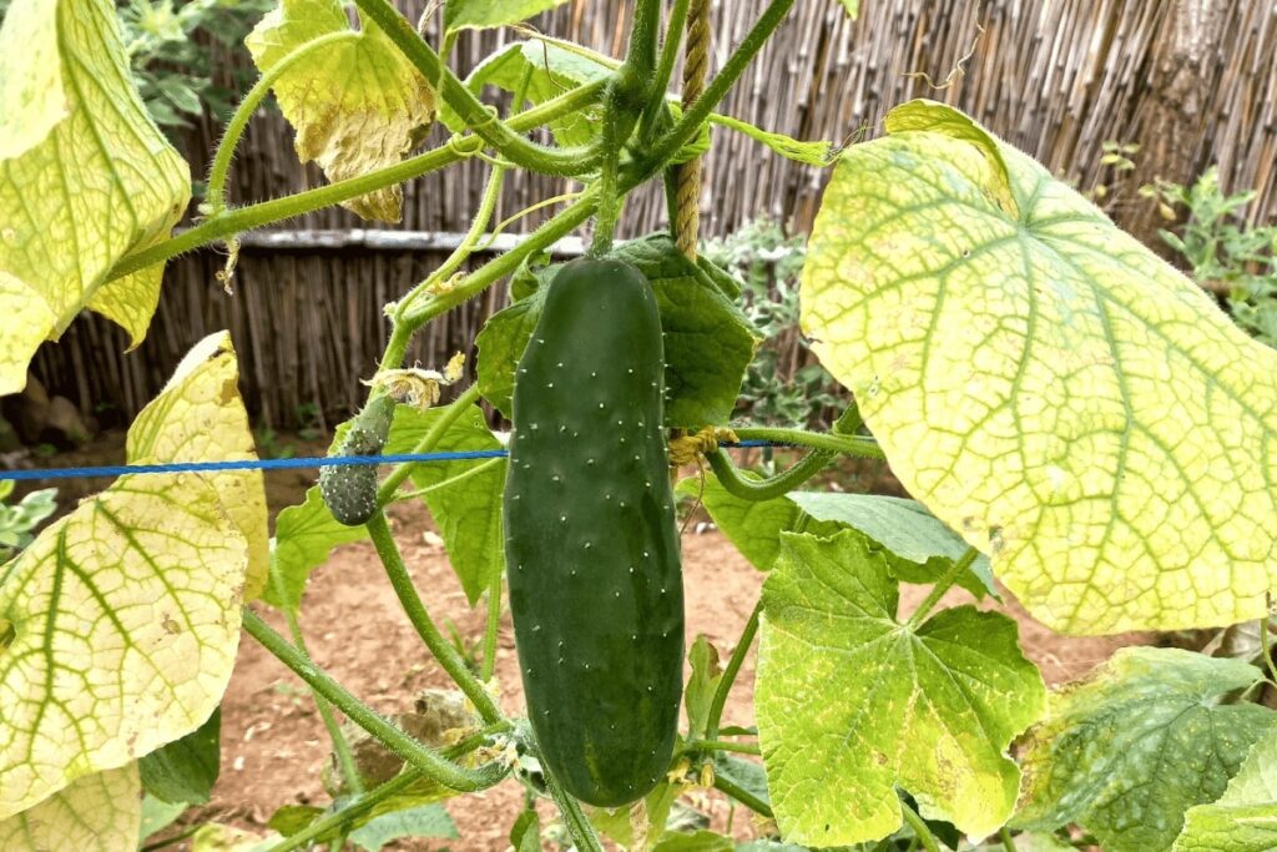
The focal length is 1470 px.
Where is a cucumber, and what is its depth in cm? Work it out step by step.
Pixel: (596, 538)
Endpoints: (589, 258), (604, 806)
Size in pixels = √((604 - 589)² + (806 - 258)²) = 548 px
Physical size ≈ 19.0 cm
Distance from the camera = focal length × physical size / size in pixels = 1470 × 19.0 / 548 = 51.0 cm
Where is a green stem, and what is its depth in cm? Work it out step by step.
Pixel: (343, 188)
Endpoints: (110, 272), (604, 85)
Size in pixels = √((604 - 110)² + (272 - 85)²) = 528 px
Physical size ≈ 19.0 cm
Distance from the camera = focal length × physical size / size in pixels = 1470 × 19.0 / 528 = 52.9 cm
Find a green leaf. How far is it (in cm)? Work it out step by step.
Pixel: (883, 701)
Endpoints: (773, 569), (995, 830)
Size in pixels = √((995 - 773)² + (830 - 569)²) = 343 px
Physical size ≈ 13.7 cm
Distance from the camera = focal length × physical size / size in pixels = 1470 × 13.7 / 343 = 58.7 cm
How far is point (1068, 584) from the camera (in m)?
0.449
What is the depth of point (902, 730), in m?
0.591
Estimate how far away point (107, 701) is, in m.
0.510
